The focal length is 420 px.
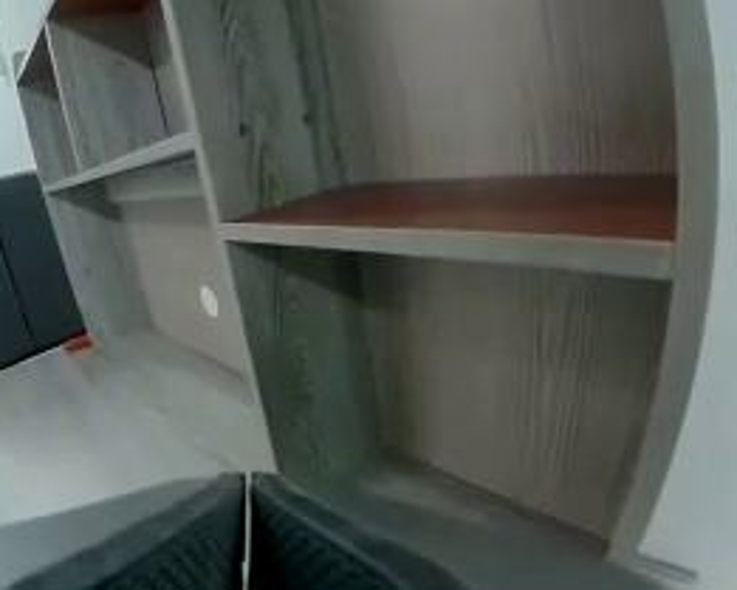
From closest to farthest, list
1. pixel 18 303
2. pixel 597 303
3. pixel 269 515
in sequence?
pixel 269 515, pixel 597 303, pixel 18 303

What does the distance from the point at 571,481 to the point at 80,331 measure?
38.01 inches

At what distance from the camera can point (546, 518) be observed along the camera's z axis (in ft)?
1.155

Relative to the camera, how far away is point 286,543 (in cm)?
9.0

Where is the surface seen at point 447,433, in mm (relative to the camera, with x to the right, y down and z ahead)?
(75, 127, 398)

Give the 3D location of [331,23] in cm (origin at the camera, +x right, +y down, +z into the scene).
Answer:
(-2.0, -21.5, 30.3)

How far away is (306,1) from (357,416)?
379 mm

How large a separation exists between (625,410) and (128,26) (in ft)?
2.193

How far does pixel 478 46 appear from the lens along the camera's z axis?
25.2cm

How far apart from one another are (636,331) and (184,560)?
279mm

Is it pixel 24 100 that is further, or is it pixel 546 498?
pixel 24 100

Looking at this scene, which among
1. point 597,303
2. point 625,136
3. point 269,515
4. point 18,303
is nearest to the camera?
point 269,515

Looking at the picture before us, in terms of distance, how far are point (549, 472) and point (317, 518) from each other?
31.3 cm

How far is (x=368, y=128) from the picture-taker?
1.069ft

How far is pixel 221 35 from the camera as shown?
24.5 centimetres

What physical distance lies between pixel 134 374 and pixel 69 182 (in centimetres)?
34.1

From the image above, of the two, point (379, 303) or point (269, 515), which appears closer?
point (269, 515)

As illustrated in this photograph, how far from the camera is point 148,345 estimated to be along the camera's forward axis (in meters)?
0.734

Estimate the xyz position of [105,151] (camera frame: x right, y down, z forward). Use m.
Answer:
(-0.326, -0.185, 0.449)

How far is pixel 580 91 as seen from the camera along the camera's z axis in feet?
0.753

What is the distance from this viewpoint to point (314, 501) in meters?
0.096

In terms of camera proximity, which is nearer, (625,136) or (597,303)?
(625,136)

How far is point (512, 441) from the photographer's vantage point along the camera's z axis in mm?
354
